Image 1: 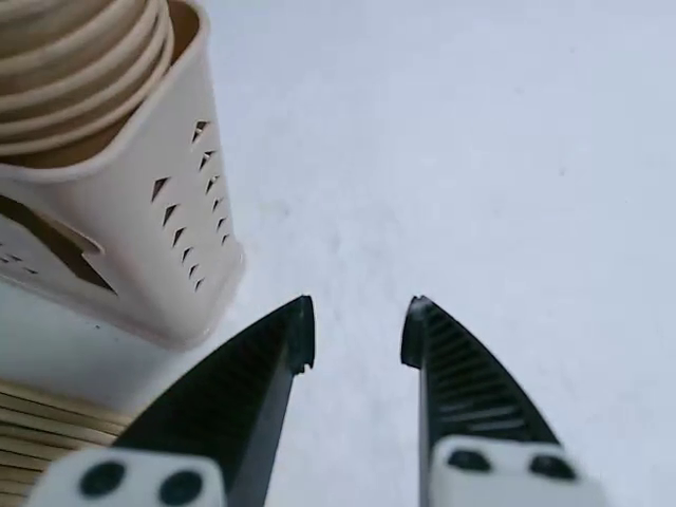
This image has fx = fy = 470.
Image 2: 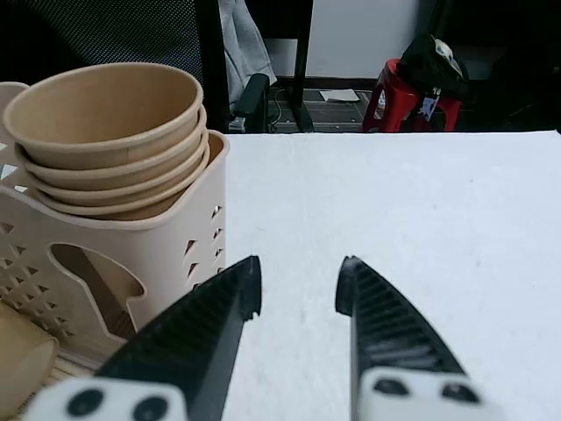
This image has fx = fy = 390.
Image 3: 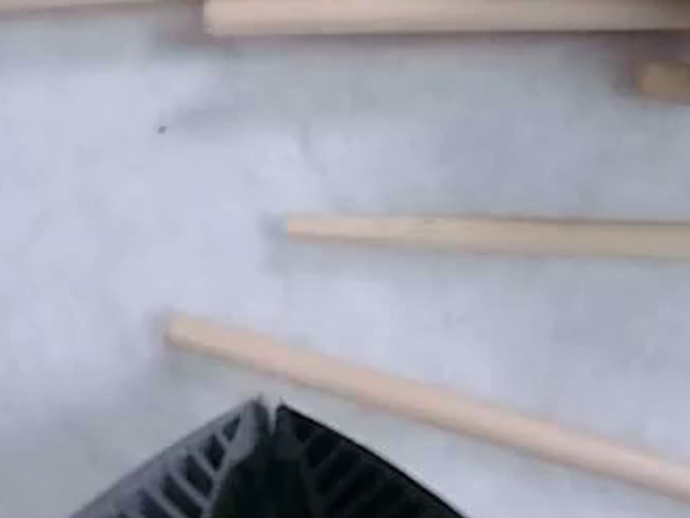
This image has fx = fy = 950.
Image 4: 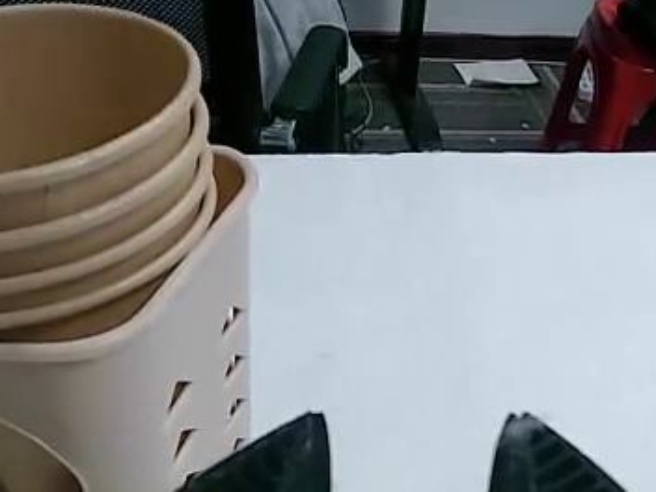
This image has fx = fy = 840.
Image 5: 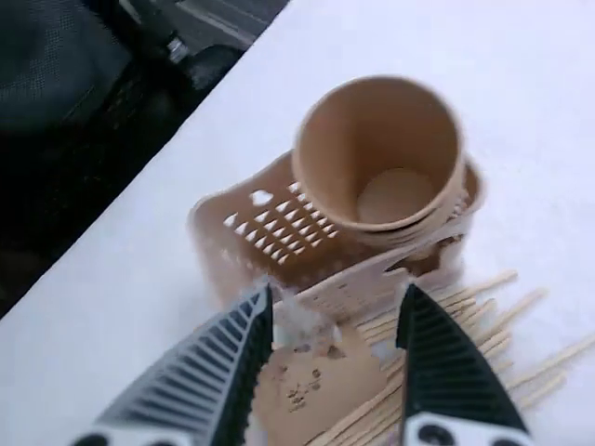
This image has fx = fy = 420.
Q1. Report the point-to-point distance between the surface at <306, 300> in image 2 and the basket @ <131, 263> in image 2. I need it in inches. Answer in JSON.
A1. {"estimate_in": 7.0}

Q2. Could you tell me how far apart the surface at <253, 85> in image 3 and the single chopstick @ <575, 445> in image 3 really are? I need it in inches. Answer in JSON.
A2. {"estimate_in": 2.9}

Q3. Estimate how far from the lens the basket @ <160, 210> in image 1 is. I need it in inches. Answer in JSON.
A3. {"estimate_in": 6.1}

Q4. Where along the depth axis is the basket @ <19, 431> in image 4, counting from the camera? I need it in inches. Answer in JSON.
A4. {"estimate_in": 6.5}

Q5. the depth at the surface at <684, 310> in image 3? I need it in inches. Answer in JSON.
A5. {"estimate_in": 5.5}

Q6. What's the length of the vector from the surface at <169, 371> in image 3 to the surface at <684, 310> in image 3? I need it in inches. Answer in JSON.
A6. {"estimate_in": 3.0}

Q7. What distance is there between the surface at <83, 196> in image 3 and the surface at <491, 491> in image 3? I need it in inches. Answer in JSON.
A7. {"estimate_in": 3.0}

